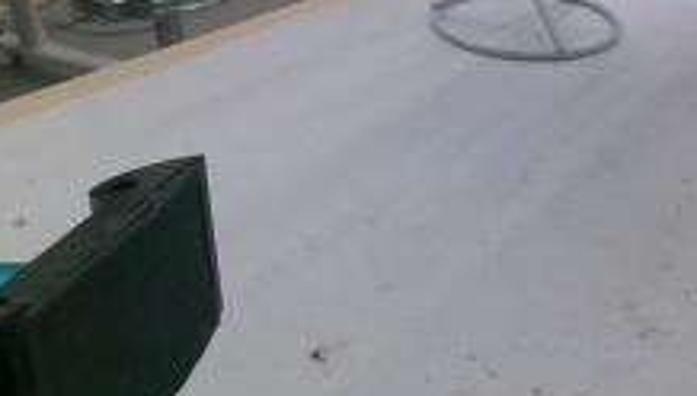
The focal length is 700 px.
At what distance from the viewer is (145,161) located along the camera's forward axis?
14.15 inches

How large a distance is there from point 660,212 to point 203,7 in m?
1.144

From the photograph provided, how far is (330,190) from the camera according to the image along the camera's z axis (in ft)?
1.075

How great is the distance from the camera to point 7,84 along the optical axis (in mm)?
1999

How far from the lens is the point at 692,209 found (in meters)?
0.295

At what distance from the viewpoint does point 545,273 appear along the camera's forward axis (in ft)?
0.883

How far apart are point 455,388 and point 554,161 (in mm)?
150

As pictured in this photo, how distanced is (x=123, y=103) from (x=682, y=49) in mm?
356

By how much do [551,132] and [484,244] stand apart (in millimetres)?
104

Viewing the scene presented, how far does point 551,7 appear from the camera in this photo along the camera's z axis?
515mm

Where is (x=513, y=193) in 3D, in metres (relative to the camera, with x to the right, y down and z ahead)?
(0.077, -0.002, 0.316)

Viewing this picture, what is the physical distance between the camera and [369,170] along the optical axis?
1.112 feet

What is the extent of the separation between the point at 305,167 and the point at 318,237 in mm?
56

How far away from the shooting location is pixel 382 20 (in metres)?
0.502

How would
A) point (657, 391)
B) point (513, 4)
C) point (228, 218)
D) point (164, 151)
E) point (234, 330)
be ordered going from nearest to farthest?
point (657, 391) → point (234, 330) → point (228, 218) → point (164, 151) → point (513, 4)

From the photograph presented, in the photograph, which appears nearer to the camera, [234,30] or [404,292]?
[404,292]

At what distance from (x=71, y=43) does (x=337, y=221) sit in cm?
207.0

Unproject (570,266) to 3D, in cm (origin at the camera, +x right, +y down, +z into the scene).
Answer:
(8.9, 2.8, 27.1)

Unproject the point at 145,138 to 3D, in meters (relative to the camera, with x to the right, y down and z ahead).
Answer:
(-0.102, -0.031, 0.377)

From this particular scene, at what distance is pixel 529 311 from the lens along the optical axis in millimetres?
253

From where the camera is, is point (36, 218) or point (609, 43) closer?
point (36, 218)

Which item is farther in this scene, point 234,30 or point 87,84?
point 234,30

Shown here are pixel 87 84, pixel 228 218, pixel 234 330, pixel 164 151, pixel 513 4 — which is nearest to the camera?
pixel 234 330
